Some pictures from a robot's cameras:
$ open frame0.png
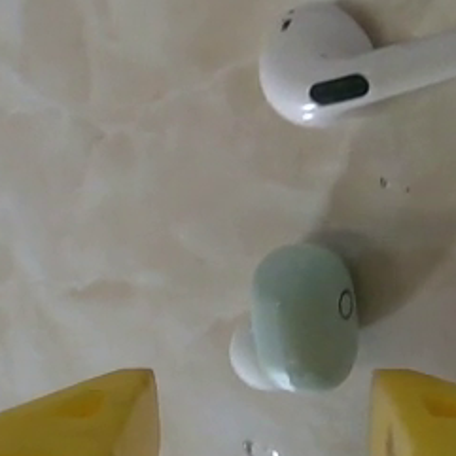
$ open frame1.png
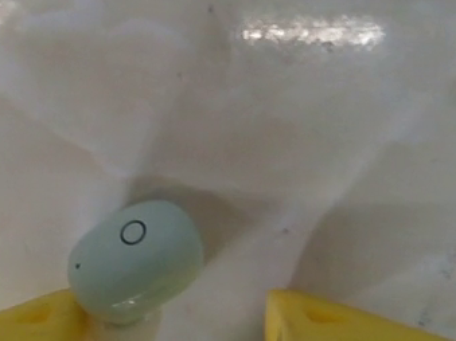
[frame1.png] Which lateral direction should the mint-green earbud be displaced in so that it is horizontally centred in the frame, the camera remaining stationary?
right

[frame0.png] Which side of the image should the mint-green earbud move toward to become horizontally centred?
left

